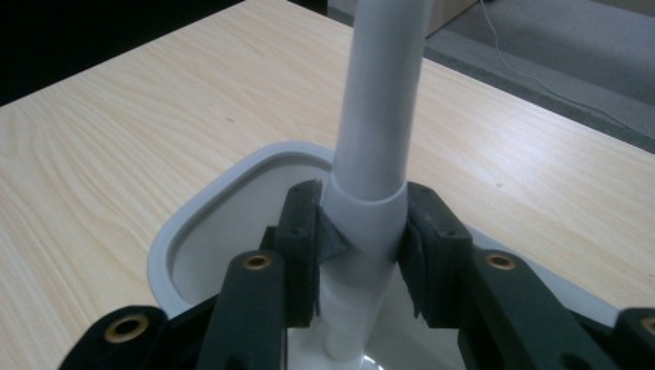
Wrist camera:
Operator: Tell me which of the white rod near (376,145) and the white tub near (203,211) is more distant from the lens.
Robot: The white tub lies farther out.
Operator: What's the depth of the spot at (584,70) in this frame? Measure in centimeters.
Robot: Roughly 155.5 centimeters.
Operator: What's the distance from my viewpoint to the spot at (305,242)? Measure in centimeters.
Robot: The camera is 7.3 centimeters from the spot at (305,242).
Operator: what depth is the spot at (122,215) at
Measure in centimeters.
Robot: It's roughly 24.5 centimeters from the lens.
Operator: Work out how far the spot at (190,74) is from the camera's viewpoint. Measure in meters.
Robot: It's 0.352 meters away.
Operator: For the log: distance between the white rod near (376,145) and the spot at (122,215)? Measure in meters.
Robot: About 0.236 meters.
